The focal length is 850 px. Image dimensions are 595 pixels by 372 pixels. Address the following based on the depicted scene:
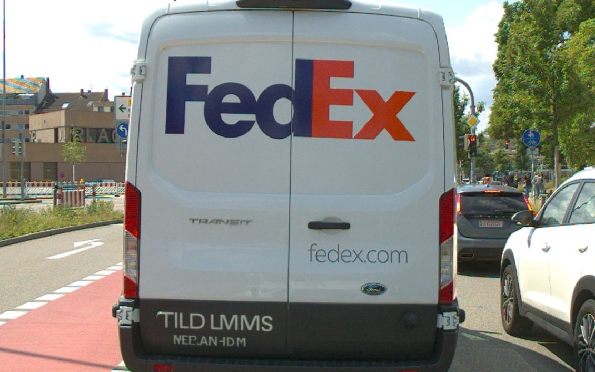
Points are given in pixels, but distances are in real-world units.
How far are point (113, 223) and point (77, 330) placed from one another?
18.4 meters

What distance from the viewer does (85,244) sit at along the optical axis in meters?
19.3

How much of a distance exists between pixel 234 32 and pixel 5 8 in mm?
51981

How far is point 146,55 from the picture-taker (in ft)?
16.1

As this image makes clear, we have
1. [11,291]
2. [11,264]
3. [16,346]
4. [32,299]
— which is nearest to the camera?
[16,346]

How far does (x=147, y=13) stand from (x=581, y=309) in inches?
152

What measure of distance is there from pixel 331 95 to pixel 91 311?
593 cm

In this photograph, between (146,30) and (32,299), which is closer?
(146,30)

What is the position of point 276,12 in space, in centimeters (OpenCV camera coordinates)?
(-12, -94, 483)

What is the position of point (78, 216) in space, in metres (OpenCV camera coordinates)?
(-6.84, 0.92, 26.76)

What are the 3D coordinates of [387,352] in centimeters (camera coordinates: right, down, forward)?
(50, 88, 471)

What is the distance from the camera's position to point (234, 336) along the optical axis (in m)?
4.77

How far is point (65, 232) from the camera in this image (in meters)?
22.2

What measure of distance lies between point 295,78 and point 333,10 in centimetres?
44

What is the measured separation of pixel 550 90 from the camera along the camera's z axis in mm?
19915

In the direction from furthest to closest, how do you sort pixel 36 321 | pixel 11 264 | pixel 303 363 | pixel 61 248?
pixel 61 248 > pixel 11 264 > pixel 36 321 > pixel 303 363

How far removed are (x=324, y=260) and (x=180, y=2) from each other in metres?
1.65

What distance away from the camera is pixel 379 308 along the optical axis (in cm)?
466

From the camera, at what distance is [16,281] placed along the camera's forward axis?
12.5 metres

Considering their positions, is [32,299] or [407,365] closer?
[407,365]

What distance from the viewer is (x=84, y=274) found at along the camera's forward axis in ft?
44.5

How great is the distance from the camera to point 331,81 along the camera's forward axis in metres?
4.81

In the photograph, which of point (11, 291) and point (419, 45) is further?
point (11, 291)
